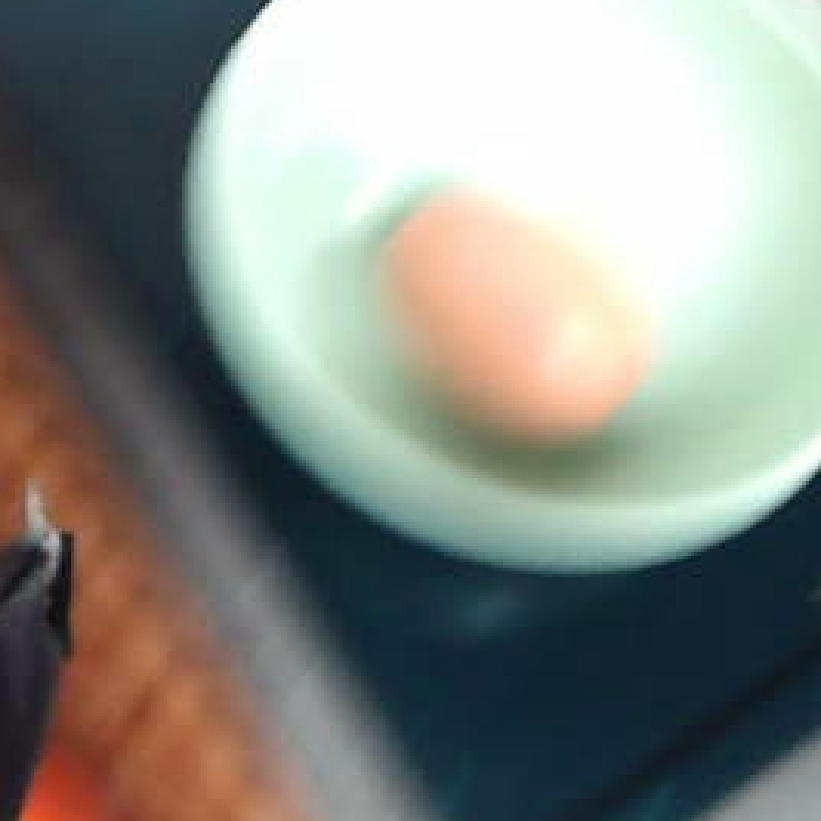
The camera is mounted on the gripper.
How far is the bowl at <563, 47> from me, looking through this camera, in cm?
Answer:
The camera is 31.9 centimeters from the bowl at <563, 47>.
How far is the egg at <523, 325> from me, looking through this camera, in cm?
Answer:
The camera is 31.3 centimeters from the egg at <523, 325>.
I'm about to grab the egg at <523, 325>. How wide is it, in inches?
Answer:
Best guess: 2.5 inches.
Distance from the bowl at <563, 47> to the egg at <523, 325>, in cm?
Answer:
Close to 6.4 centimeters.
